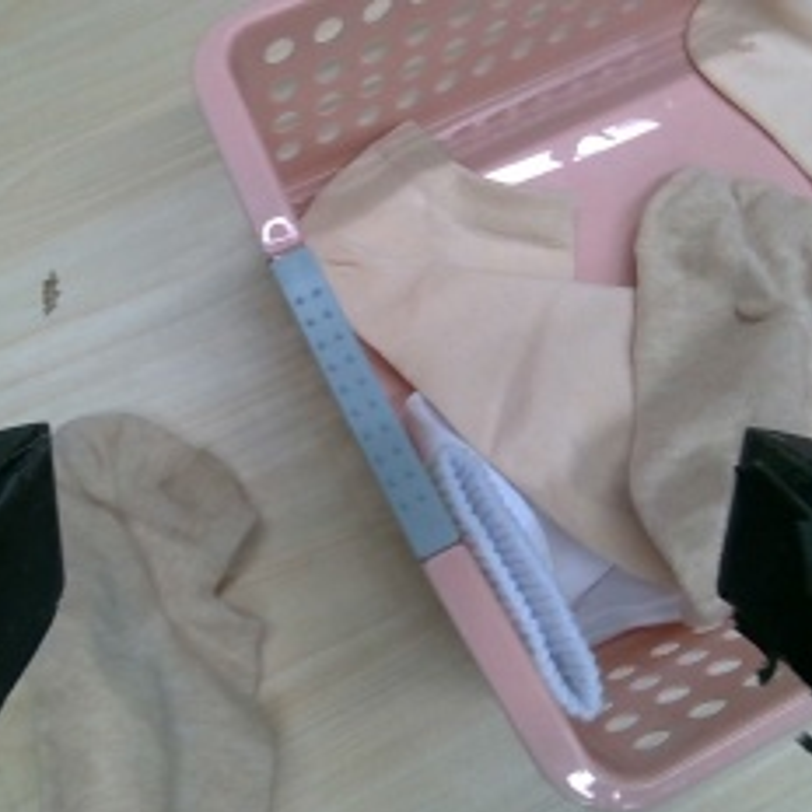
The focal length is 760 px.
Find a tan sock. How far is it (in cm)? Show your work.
Pixel: (442, 246)
Endpoints: (455, 427), (594, 284)
Size in the image = √((594 - 455)² + (427 - 284)²) = 199 px
Real size ≈ 6.9 cm
Distance = focal length × real size / size in the image = 760 × 6.9 / 199 = 26.4 cm
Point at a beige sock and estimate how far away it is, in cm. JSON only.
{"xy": [757, 337], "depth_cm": 22.8}
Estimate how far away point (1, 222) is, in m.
0.275
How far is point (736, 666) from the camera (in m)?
0.188
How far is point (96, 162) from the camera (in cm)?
28.0
